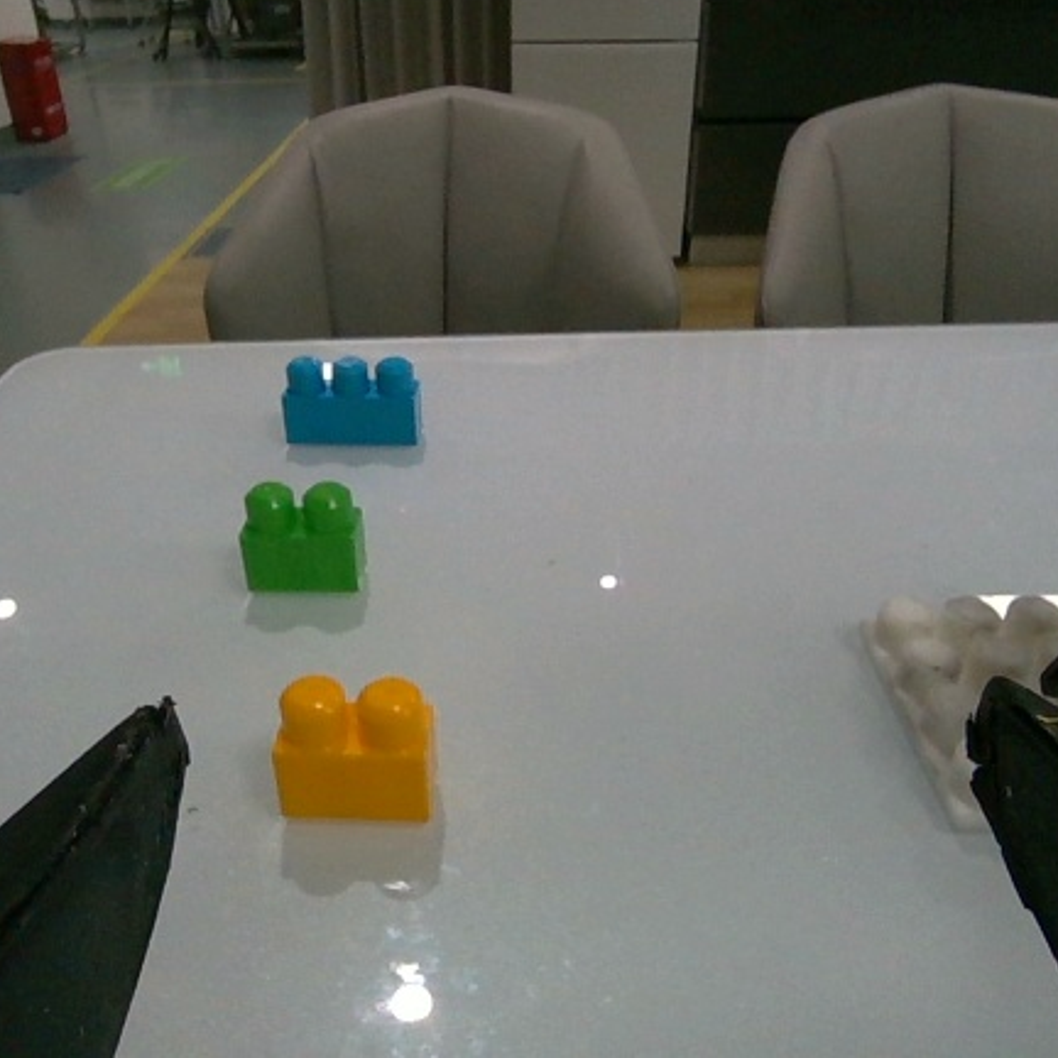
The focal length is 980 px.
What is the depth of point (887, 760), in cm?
43.1
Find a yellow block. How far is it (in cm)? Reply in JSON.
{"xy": [353, 750], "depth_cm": 39.3}
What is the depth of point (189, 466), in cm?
69.8
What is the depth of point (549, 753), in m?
0.444
